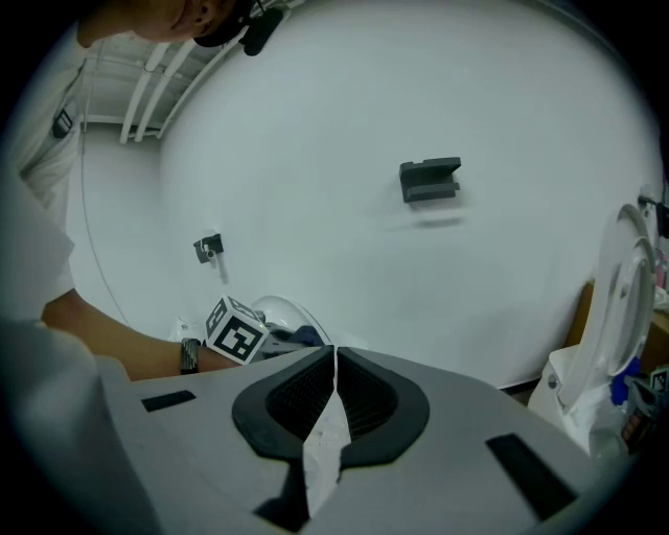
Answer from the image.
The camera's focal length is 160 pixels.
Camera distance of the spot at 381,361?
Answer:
8.3 centimeters.
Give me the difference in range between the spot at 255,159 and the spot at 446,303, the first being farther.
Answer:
9.6 centimeters.
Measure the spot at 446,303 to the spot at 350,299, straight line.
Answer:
36.1 centimeters.
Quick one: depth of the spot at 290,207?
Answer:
59.8 centimeters.
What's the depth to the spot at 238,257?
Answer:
77.0 centimeters.
